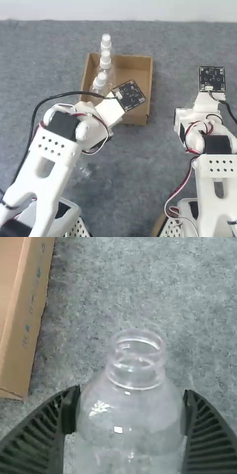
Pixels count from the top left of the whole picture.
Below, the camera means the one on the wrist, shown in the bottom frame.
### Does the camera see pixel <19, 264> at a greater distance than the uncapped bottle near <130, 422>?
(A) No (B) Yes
B

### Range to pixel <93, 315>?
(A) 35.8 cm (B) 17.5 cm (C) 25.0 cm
C

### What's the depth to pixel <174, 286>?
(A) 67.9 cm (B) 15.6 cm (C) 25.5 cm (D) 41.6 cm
C

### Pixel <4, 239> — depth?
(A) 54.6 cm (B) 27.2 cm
B

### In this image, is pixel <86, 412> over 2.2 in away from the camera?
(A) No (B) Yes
B

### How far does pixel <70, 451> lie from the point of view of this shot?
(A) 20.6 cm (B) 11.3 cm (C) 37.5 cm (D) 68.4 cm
A

